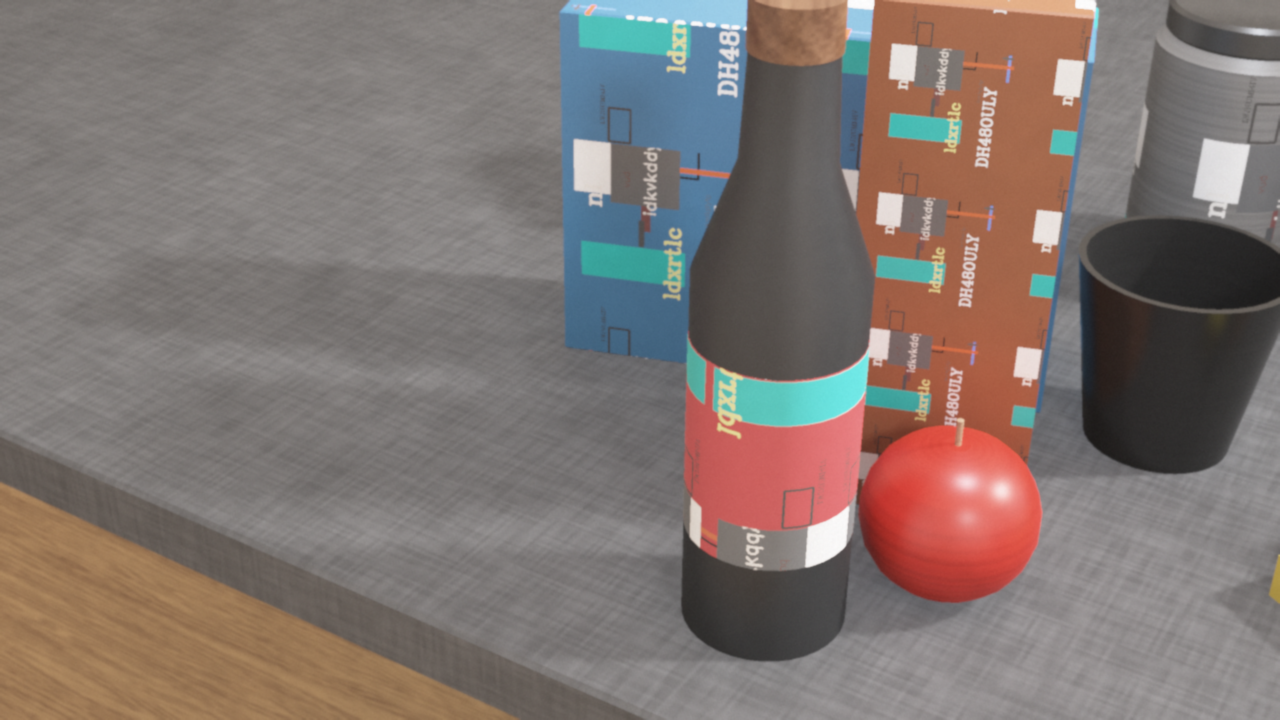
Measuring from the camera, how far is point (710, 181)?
0.715m

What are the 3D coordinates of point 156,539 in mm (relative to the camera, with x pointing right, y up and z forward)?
(-196, -73, 681)

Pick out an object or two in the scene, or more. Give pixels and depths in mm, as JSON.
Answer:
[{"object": "cup", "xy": [1171, 356], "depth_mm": 654}]

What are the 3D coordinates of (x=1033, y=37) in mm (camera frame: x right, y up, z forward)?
(131, 107, 560)

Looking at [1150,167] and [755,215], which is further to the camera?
[1150,167]

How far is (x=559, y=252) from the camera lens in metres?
0.860

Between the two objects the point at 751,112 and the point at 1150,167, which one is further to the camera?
the point at 1150,167

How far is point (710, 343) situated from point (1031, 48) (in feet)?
0.488

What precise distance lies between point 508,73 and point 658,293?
37.5cm

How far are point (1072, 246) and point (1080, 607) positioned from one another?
0.302 m

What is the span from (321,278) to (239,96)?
257 millimetres

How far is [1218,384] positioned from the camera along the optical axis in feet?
2.170

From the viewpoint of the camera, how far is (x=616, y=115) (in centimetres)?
71.1

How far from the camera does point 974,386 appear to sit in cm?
63.0

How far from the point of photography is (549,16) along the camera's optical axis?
1174 mm

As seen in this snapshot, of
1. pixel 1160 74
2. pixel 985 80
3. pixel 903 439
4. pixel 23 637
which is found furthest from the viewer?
pixel 23 637

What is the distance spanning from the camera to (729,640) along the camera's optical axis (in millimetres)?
588

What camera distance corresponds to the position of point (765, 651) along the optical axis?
586 millimetres
